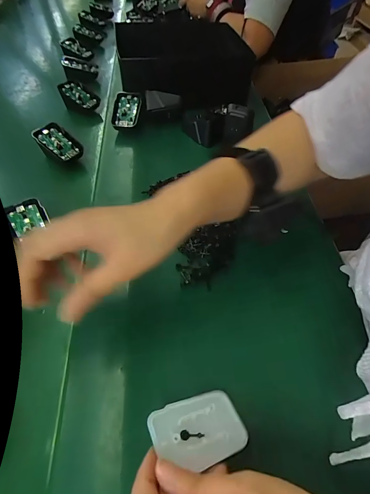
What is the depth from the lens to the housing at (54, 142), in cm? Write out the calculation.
Edge pixels: (39, 128), (77, 160)
Actual span across the view ≈ 7.5 cm
Span in the image = √((77 - 39)² + (160 - 128)²) = 50 px
Focal length ≈ 290 px
Depth = focal length × actual span / span in the image = 290 × 7.5 / 50 = 43.5 cm
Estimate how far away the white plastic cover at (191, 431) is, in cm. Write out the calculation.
Edge pixels: (156, 453), (237, 412)
Actual span across the view ≈ 6.7 cm
Span in the image = √((237 - 156)² + (453 - 412)²) = 91 px
Depth = focal length × actual span / span in the image = 290 × 6.7 / 91 = 21.4 cm
